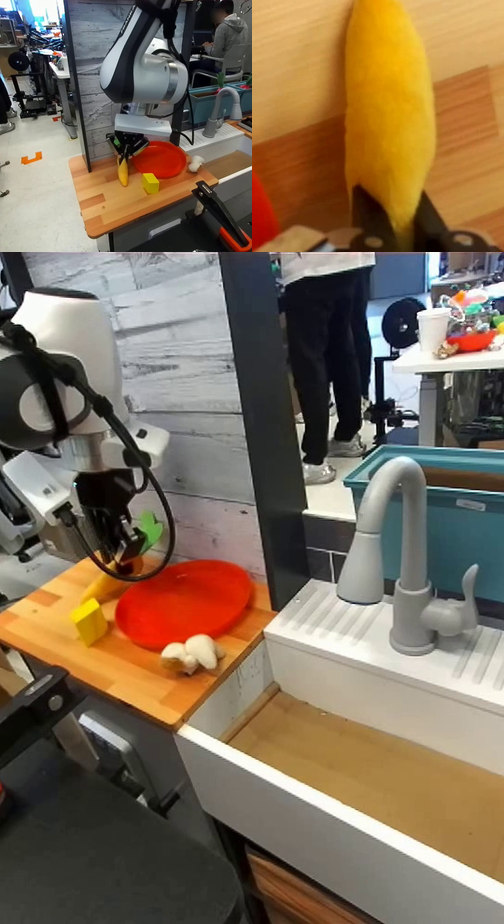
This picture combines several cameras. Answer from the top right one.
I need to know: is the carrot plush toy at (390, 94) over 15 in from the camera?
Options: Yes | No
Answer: No
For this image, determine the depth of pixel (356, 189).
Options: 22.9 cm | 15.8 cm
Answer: 15.8 cm
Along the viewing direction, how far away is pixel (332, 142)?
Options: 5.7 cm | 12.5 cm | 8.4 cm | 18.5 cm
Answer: 18.5 cm
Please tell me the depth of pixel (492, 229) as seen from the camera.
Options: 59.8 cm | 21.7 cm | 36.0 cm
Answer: 21.7 cm
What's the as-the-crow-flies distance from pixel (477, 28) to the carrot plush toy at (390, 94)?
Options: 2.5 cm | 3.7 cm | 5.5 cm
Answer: 5.5 cm
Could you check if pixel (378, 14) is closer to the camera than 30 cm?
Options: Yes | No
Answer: Yes
